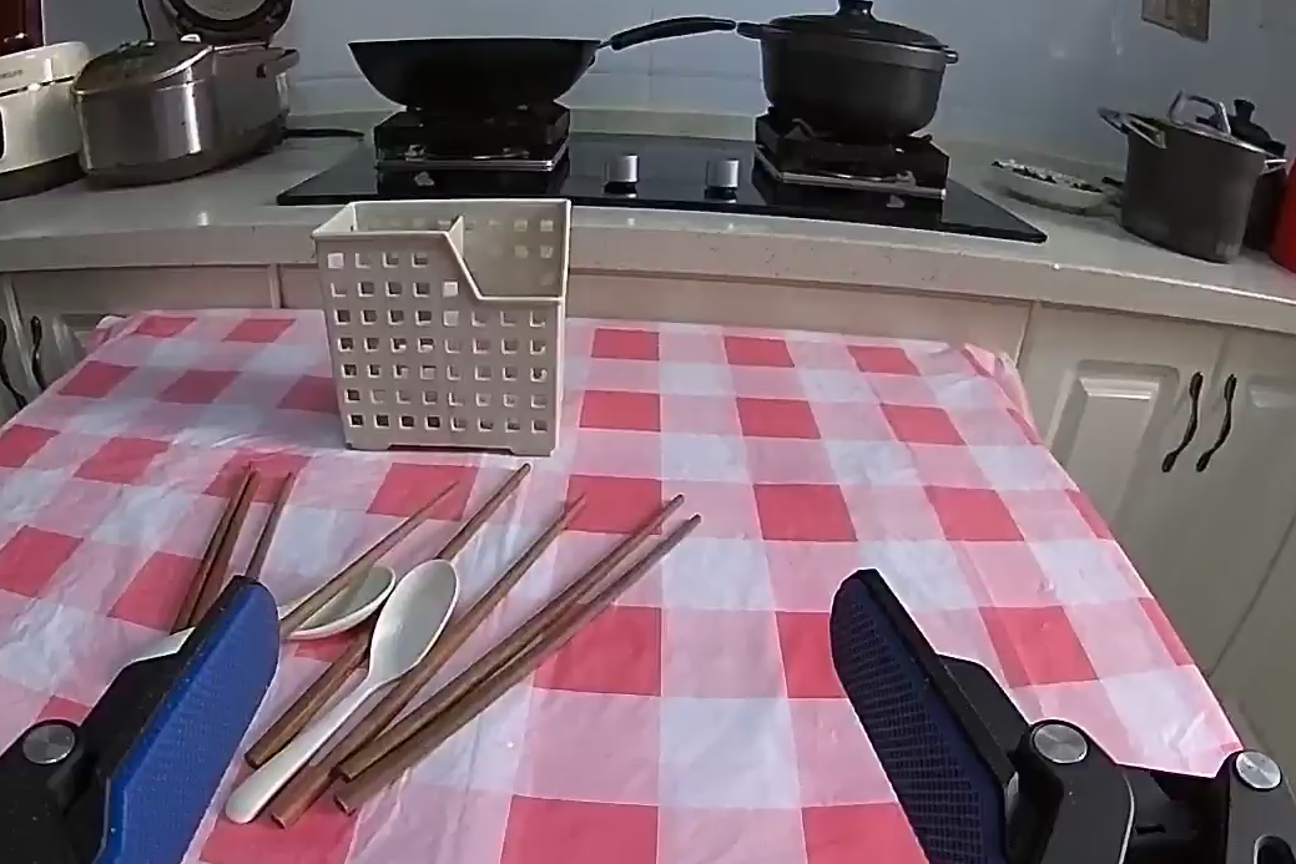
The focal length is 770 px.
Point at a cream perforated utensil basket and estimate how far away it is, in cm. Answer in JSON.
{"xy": [442, 299], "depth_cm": 44.8}
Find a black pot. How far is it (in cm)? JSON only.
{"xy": [851, 75], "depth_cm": 76.2}
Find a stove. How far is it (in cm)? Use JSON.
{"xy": [782, 192], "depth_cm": 78.3}
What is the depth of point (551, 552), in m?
0.409
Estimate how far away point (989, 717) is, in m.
0.073
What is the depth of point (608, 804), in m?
0.266
